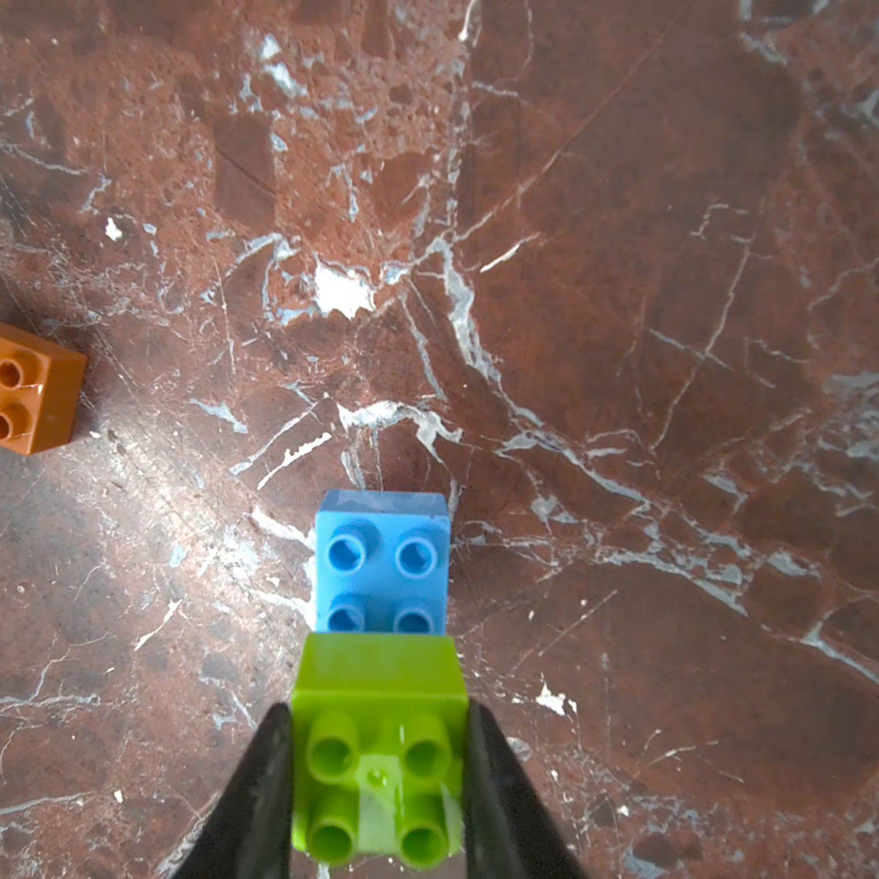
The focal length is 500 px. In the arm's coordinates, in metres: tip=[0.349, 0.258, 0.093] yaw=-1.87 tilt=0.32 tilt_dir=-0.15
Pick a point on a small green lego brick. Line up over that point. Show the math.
Small green lego brick: pixel (378, 700)
Spot straight below the gripper: (377, 725)
Gap right in the picture ~ 0.000 m
Gap up in the picture ~ 0.010 m
Picture right, in the arm's axes = (cos(yaw), sin(yaw)) = (cos(-1.87), sin(-1.87)) = (-0.295, -0.956)
Picture up, in the arm's axes = (-sin(yaw), cos(yaw)) = (0.956, -0.295)
Move = gap right * picture right + gap up * picture up = 0.000 * (-0.295, -0.956) + 0.010 * (0.956, -0.295) = (0.010, -0.003) m
New position = tip + move = (0.349, 0.258) + (0.010, -0.003) = (0.359, 0.255) m
Distance to move = sqrt(0.010**2 + (-0.003)**2) = 0.010 m
Lined up to begin with (within 0.02 m)? 0.010 < 0.02, so yes
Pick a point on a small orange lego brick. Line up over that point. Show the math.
Small orange lego brick: pixel (12, 389)
Spot straight below the gripper: (377, 725)
Gap right in the picture ~ -0.115 m
Gap up in the picture ~ 0.057 m
Picture right, in the arm's axes = (cos(yaw), sin(yaw)) = (cos(-1.87), sin(-1.87)) = (-0.295, -0.956)
Picture up, in the arm's axes = (-sin(yaw), cos(yaw)) = (0.956, -0.295)
Move = gap right * picture right + gap up * picture up = -0.115 * (-0.295, -0.956) + 0.057 * (0.956, -0.295) = (0.088, 0.093) m
New position = tip + move = (0.349, 0.258) + (0.088, 0.093) = (0.437, 0.351) m
Distance to move = sqrt(0.088**2 + 0.093**2) = 0.128 m
Lined up to begin with (within 0.02 m)? 0.128 >= 0.02, so no
